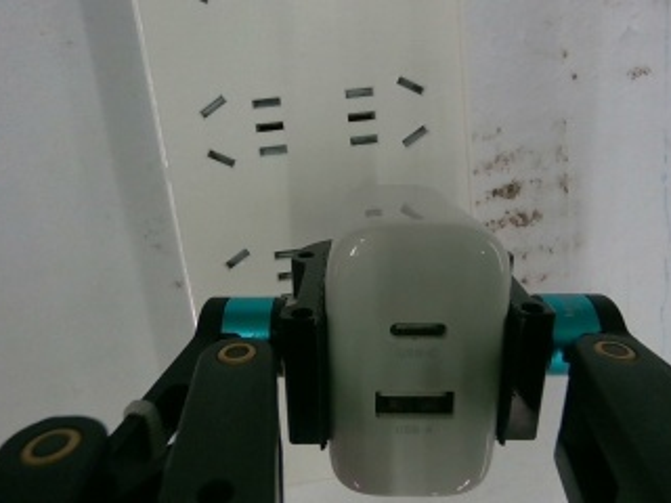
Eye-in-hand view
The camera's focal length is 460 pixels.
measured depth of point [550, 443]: 7 in.
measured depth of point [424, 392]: 3 in.
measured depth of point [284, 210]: 5 in.
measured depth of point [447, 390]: 3 in.
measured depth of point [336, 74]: 5 in.
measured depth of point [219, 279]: 5 in.
